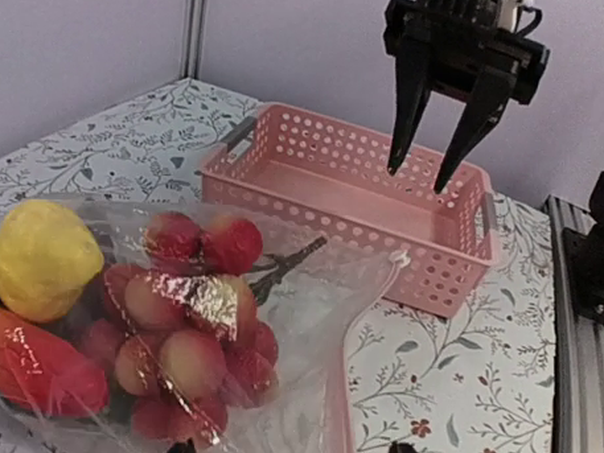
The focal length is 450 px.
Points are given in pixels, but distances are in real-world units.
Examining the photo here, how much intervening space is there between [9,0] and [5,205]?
0.262m

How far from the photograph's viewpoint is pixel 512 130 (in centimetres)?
70.2

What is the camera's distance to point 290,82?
0.814m

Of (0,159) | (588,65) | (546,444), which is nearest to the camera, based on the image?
(546,444)

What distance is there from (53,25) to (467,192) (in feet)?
1.970

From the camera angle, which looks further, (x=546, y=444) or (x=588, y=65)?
(x=588, y=65)

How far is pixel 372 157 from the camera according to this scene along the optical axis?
562 millimetres

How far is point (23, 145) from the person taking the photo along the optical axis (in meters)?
0.558

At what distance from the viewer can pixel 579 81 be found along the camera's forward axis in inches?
24.20

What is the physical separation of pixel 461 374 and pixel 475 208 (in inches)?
8.31

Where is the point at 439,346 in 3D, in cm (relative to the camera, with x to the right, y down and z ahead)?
(12.8, 11.1, 39.6)

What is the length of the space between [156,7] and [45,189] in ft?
1.385

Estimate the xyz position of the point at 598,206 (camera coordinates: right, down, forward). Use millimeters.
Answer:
(373, -27, 485)

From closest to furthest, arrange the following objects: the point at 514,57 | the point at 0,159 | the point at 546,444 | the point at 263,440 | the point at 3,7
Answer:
the point at 514,57, the point at 263,440, the point at 546,444, the point at 3,7, the point at 0,159

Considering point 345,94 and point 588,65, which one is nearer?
point 588,65

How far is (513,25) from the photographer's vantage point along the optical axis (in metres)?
0.240

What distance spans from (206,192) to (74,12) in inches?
15.23

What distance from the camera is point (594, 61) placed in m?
0.589

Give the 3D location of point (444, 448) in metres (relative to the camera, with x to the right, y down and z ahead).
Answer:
(0.112, 0.171, 0.309)

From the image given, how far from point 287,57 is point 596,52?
0.541m

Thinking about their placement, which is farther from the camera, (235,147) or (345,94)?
(345,94)

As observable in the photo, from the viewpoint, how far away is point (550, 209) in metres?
0.693

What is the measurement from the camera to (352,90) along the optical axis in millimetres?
774
